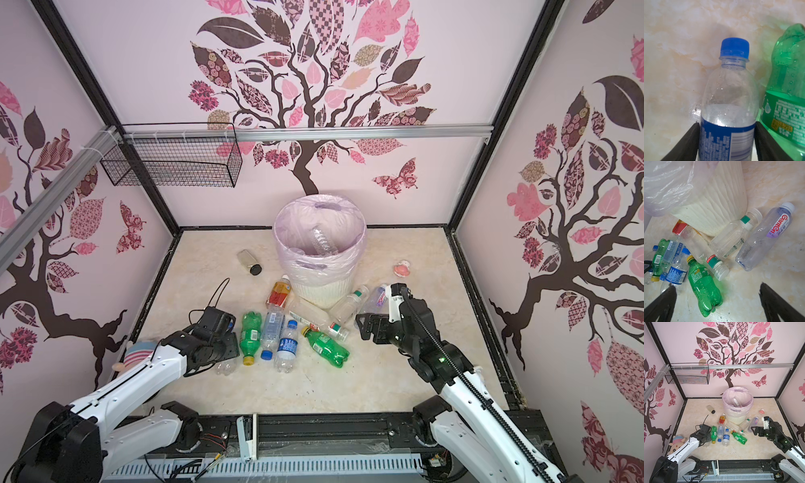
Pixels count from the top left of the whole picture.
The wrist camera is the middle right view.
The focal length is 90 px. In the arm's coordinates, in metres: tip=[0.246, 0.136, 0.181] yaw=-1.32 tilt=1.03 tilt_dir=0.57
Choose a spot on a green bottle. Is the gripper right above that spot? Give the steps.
Green bottle: pixel (704, 286)
Spot straight below the gripper: (750, 289)
Offset right in the image ≈ -0.105 m
Offset up in the image ≈ 0.007 m
Image right, in the arm's axes = (cos(yaw), sin(yaw)) = (cos(-1.32), sin(-1.32)) = (0.248, -0.969)
Image up, in the arm's axes = (-sin(yaw), cos(yaw)) = (0.969, 0.248)
Move = offset right × image right + offset up × image up = -0.105 × (0.248, -0.969) + 0.007 × (0.969, 0.248) = (-0.019, 0.103) m
Target = tip + move = (0.246, 0.136) + (-0.019, 0.103) = (0.227, 0.239) m
Length of the move = √((-0.019)² + 0.103²) = 0.105 m
Lined up (within 0.02 m)? 0.105 ≥ 0.02, so no
